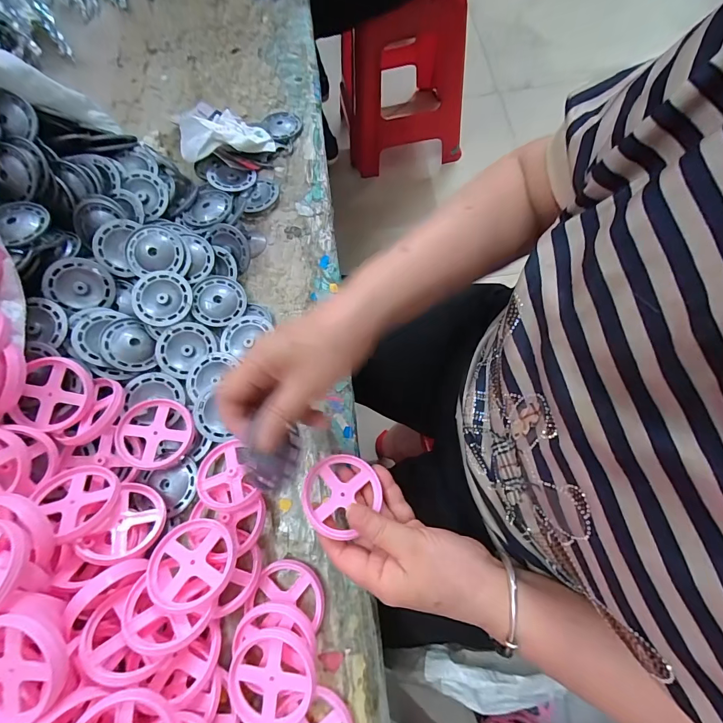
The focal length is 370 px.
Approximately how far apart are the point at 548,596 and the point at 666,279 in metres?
0.22

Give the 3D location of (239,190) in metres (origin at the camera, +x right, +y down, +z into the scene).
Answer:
(-0.151, -0.213, 0.462)

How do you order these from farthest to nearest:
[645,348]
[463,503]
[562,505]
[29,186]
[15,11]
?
1. [15,11]
2. [29,186]
3. [463,503]
4. [562,505]
5. [645,348]

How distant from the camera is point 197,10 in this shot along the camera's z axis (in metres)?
0.61

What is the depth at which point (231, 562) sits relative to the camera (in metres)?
0.30

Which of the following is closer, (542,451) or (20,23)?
(542,451)

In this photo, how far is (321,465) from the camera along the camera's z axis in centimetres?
31.3

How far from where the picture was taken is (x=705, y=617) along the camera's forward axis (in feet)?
0.53

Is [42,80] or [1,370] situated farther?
[42,80]

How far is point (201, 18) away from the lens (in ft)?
1.97

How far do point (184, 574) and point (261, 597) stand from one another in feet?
0.22

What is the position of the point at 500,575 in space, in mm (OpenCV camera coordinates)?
(97, 149, 264)

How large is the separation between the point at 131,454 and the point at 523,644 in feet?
1.15

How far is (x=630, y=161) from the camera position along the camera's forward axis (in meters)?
0.20

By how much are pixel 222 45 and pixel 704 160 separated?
2.258ft

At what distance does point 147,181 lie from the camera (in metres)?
0.43

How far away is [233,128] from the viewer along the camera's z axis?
1.541 ft

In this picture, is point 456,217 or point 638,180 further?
point 456,217

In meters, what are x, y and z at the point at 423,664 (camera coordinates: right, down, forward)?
(0.060, 0.291, 0.367)

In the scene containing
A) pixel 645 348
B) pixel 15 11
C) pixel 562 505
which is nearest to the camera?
pixel 645 348

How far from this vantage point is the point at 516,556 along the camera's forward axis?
305mm

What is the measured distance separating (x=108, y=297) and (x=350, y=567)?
1.170 ft

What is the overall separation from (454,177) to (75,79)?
1.14 metres
